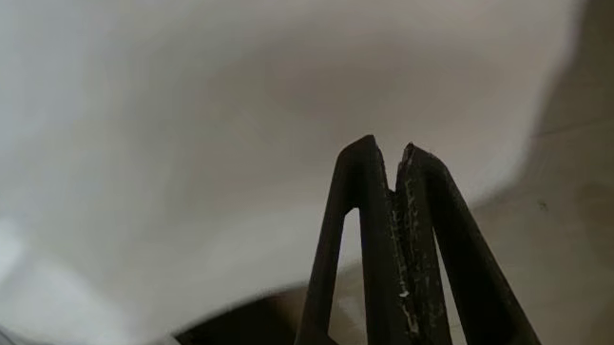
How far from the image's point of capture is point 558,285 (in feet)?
2.533

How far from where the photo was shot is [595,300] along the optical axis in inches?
30.43

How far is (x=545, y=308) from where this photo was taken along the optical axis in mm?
782

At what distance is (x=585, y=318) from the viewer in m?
0.786

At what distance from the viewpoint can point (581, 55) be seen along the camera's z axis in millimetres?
676

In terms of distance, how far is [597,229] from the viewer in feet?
2.433

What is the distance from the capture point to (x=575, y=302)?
0.777m

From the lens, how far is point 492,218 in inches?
29.36
